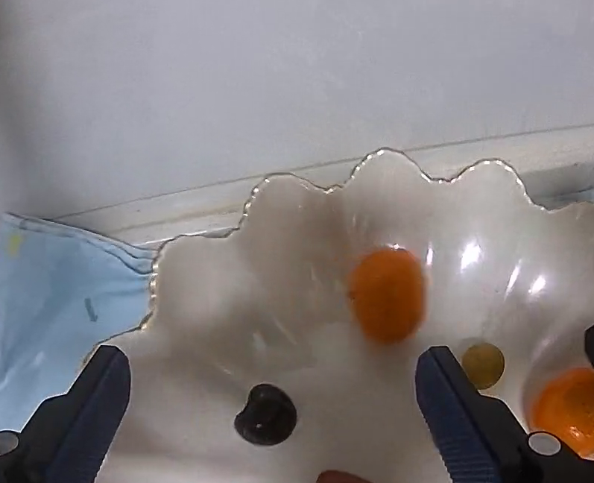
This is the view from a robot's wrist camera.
Looking at the surface at x=38, y=424 and the surface at x=20, y=139, what sits nearer the lens is the surface at x=38, y=424.
From the viewpoint of this photo, the surface at x=358, y=85 is 21.6 centimeters away.
The surface at x=504, y=127 lies at roughly 25.9 centimeters from the camera.
